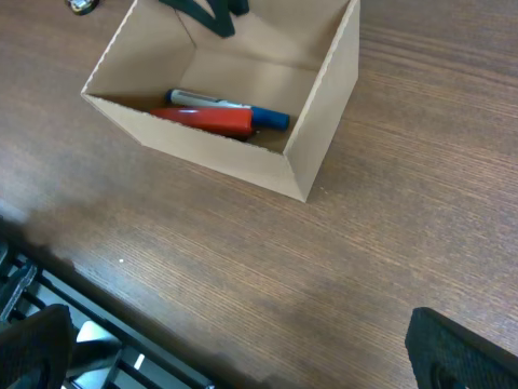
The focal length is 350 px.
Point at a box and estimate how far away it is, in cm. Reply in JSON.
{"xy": [282, 68], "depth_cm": 36.5}
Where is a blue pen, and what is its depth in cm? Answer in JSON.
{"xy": [272, 119], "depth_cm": 33.6}
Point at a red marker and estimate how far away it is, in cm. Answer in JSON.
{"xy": [227, 122], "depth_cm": 32.5}
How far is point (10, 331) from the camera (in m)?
0.073
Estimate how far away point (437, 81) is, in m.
0.313
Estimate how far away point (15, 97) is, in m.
0.474
